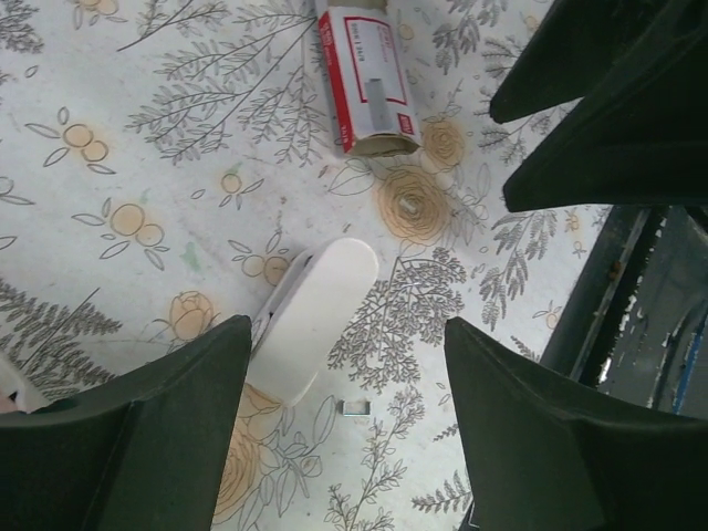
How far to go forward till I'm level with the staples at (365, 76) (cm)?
11.2 cm.
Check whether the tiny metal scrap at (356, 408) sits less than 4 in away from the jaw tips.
Yes.
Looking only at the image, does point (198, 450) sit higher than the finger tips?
No.
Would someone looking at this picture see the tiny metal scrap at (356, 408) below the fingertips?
Yes.
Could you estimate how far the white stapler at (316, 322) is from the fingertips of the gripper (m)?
0.010 m.
